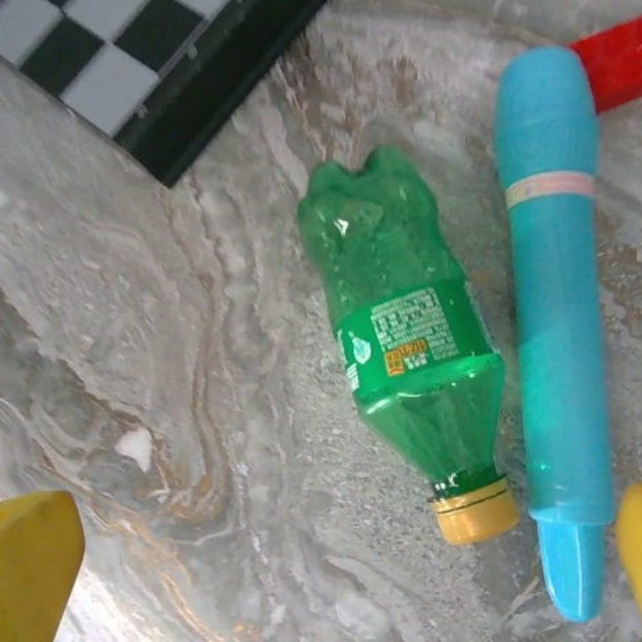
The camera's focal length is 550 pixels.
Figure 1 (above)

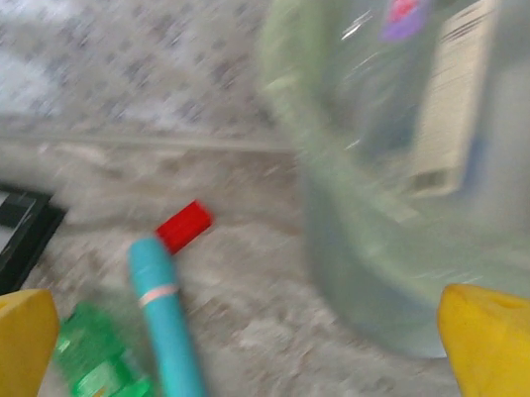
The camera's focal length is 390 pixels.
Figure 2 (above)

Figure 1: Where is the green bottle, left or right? Right.
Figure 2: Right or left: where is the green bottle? Left.
